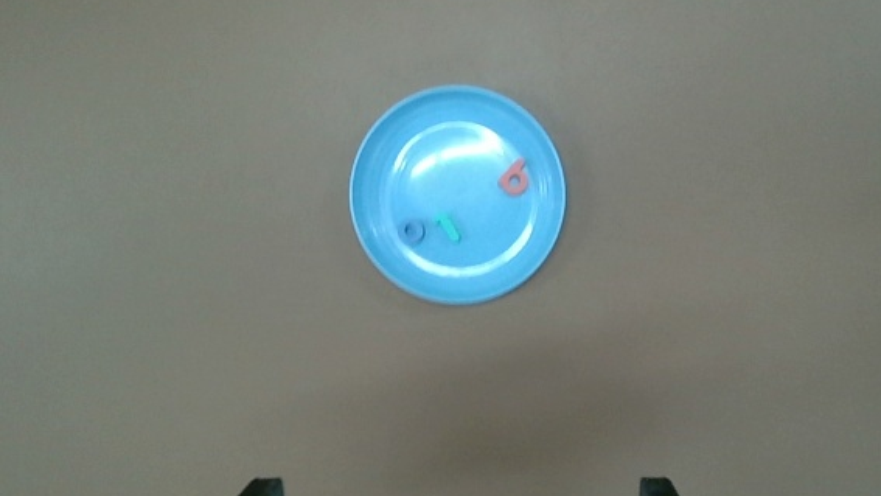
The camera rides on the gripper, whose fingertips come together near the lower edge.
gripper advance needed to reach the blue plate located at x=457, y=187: 0.42 m
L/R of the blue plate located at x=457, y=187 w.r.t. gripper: Left
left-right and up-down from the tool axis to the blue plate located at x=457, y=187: 0.03 m left, 0.10 m up
